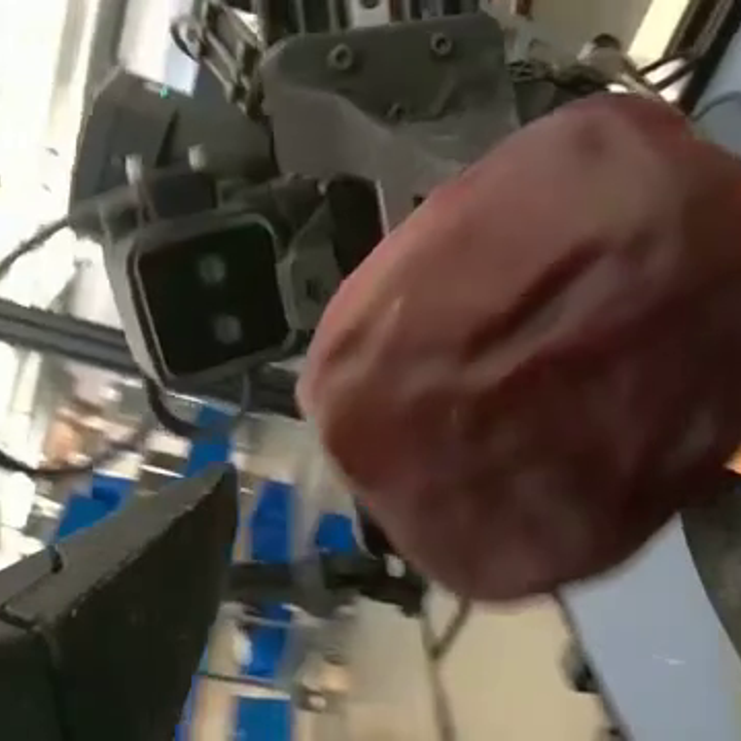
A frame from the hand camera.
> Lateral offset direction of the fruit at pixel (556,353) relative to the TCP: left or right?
Right.
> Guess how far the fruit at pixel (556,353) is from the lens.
3.4 inches.
